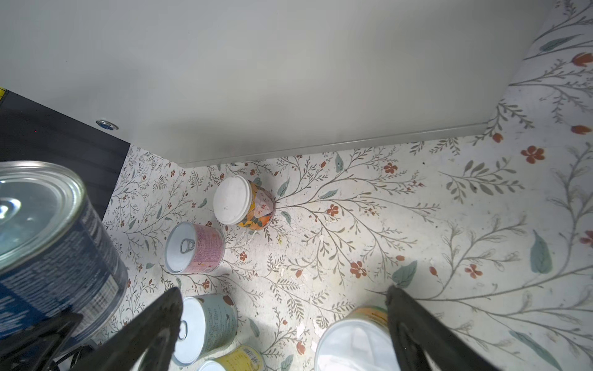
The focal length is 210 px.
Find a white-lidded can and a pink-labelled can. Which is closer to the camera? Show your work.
White-lidded can: pixel (208, 314), depth ≈ 27.4 cm
Pink-labelled can: pixel (194, 249), depth ≈ 31.3 cm
Comparison: 27.4 < 31.3
Answer: white-lidded can
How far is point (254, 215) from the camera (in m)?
0.30
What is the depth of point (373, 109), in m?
0.22
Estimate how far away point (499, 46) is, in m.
0.14
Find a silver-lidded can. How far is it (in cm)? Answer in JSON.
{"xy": [62, 269], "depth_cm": 13.1}
